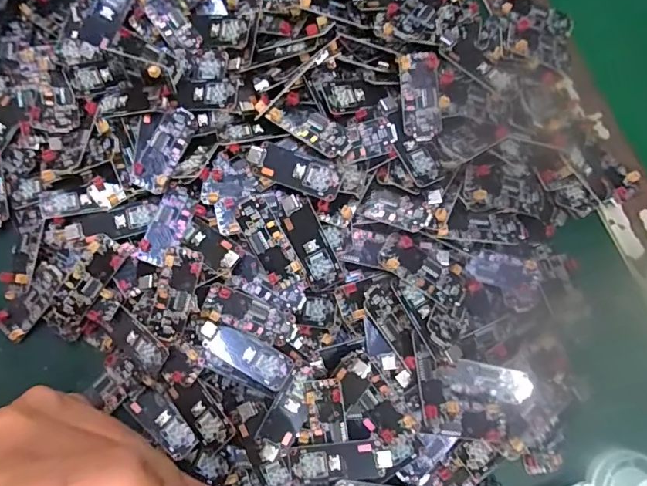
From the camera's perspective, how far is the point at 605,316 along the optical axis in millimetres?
293

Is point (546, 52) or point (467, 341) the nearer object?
point (467, 341)

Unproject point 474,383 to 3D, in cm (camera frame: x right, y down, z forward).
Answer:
(8.0, 7.6, 26.2)

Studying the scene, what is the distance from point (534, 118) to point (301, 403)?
0.206 meters

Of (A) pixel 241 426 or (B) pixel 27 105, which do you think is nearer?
(A) pixel 241 426

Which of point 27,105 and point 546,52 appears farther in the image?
point 546,52

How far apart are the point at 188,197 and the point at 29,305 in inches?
4.16

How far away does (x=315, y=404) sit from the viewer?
0.249m

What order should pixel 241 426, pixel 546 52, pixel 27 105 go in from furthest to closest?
1. pixel 546 52
2. pixel 27 105
3. pixel 241 426

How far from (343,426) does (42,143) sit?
232 mm

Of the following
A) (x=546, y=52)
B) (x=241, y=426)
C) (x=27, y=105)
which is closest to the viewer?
(x=241, y=426)

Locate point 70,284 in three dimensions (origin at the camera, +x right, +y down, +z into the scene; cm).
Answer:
(-13.5, 2.2, 24.9)

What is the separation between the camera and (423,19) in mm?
280

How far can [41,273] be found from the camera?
254 millimetres

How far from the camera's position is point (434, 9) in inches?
11.17

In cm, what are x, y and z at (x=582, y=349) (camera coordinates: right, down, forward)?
(14.8, 6.1, 28.4)

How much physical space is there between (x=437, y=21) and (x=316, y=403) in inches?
8.81

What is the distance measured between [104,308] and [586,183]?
0.285 metres

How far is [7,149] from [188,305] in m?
0.144

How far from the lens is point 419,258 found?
25.6 cm

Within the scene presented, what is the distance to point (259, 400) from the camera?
0.254 metres

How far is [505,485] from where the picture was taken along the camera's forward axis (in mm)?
265

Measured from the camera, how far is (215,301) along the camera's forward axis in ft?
0.825
